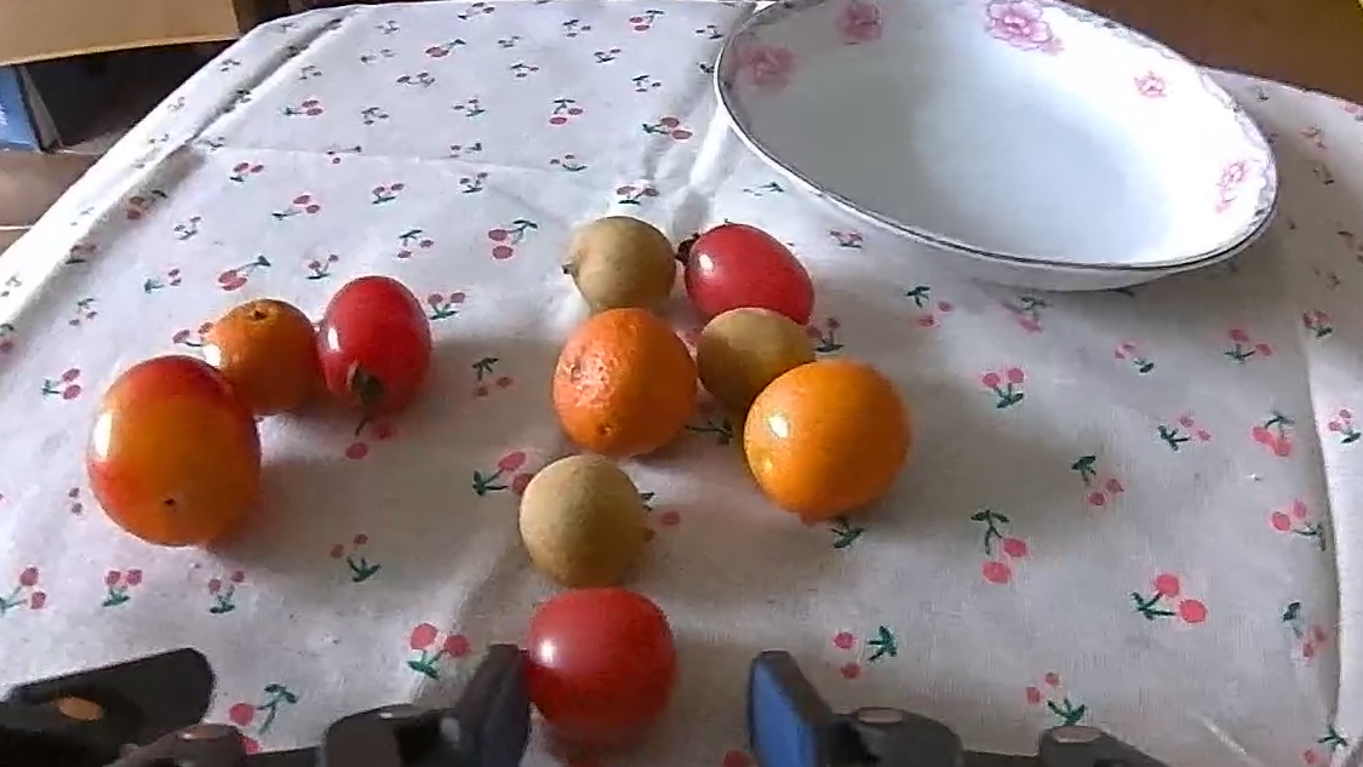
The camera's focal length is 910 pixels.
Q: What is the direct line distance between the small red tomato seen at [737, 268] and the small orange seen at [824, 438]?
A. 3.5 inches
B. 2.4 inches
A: B
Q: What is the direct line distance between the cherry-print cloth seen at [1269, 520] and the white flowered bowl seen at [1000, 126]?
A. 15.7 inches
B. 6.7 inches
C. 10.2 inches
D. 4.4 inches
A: B
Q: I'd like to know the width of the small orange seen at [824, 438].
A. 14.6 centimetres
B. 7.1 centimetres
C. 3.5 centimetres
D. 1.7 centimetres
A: C
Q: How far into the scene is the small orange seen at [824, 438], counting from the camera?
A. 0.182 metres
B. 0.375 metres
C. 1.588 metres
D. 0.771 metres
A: A
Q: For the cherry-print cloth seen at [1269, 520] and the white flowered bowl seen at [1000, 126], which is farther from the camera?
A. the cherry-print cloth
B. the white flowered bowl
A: B
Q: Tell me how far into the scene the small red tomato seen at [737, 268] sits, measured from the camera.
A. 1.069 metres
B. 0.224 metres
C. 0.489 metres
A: B
